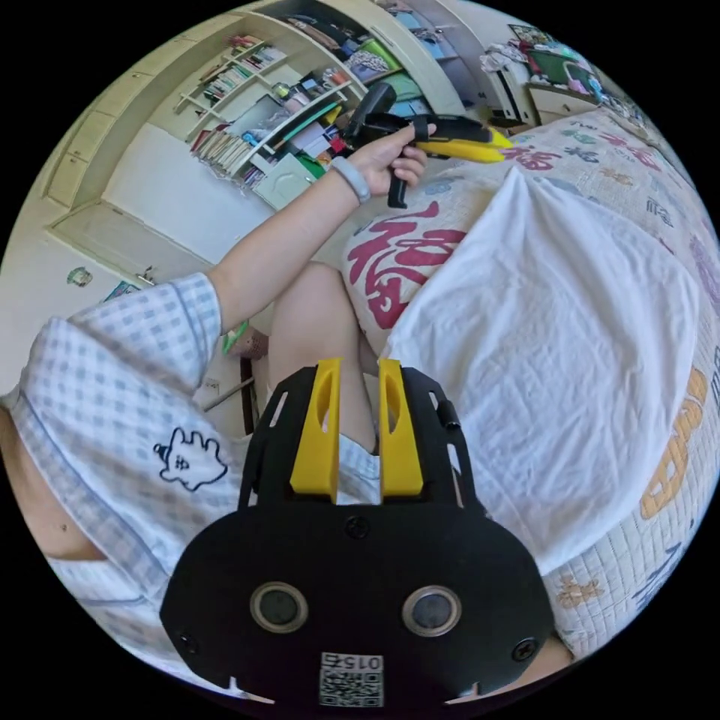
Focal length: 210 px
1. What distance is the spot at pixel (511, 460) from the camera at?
0.128 meters
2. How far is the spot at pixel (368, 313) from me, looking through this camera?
0.270 meters
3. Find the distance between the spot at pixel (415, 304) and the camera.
0.209 meters
